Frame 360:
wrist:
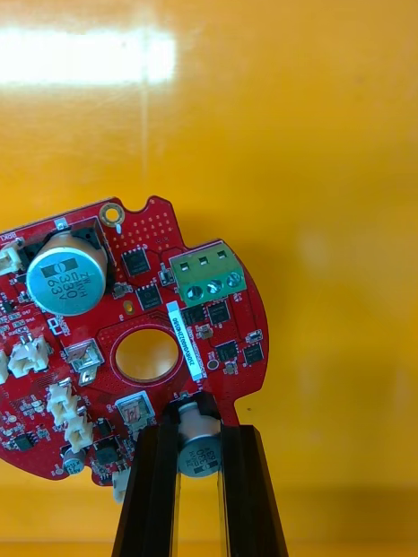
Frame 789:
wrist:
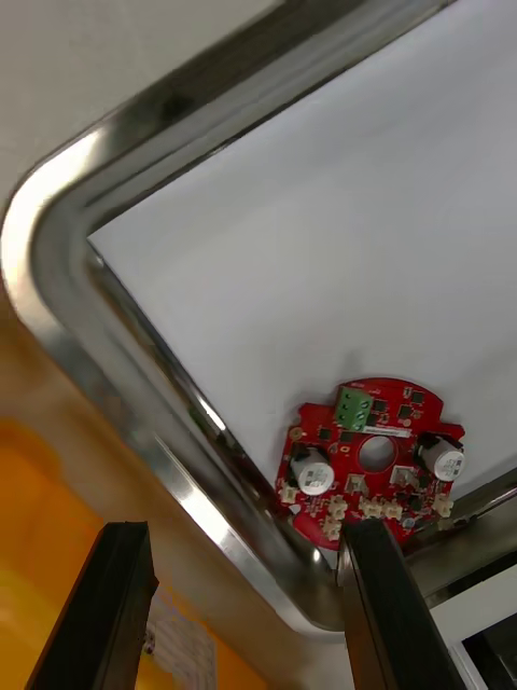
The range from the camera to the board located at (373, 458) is 20.3 cm.
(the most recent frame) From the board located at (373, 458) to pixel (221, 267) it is 11.7 cm.
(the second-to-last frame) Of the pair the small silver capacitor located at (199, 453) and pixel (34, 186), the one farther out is pixel (34, 186).
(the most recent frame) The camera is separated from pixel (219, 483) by 18.4 cm.
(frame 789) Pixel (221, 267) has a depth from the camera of 16.7 cm.
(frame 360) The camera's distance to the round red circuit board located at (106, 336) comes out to 10.1 cm.
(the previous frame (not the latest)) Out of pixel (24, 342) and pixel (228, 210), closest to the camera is pixel (24, 342).
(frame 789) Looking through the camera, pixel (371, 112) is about 15.5 cm away.
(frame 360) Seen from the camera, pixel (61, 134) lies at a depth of 11.4 cm.
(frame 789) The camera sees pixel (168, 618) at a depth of 20.5 cm.
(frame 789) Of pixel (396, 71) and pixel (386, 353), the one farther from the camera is pixel (386, 353).
